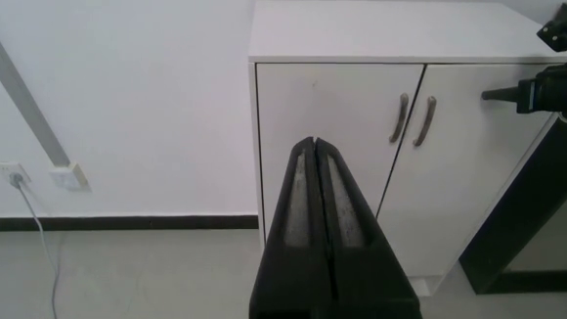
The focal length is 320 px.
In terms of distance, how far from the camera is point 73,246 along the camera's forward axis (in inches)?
39.88

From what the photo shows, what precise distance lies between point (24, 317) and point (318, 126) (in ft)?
3.189

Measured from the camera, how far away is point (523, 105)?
0.391 m

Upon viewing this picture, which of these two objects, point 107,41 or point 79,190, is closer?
point 107,41

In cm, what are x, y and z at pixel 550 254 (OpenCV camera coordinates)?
(67.0, 23.9, 77.9)

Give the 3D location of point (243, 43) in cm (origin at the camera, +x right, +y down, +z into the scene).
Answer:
(-8.0, -23.5, 65.2)

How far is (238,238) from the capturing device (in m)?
1.036

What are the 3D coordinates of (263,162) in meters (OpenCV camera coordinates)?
(-0.032, 0.005, 0.517)

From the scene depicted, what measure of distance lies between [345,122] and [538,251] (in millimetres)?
664

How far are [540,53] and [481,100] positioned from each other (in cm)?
8.9

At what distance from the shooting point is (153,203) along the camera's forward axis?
982 millimetres

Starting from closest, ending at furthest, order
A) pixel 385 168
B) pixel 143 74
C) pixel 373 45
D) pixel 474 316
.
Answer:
pixel 373 45 → pixel 385 168 → pixel 143 74 → pixel 474 316

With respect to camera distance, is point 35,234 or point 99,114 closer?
point 99,114

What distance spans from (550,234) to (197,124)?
858mm

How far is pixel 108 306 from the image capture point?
88.3 cm

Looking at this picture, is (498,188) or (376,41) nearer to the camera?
(376,41)

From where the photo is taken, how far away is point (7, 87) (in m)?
0.689

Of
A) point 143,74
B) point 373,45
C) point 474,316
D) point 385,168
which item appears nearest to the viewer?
point 373,45

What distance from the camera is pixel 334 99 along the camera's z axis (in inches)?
17.59

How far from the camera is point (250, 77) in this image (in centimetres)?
41.2

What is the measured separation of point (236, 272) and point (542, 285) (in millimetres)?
894

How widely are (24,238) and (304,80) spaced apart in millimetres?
1112

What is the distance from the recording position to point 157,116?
30.38 inches
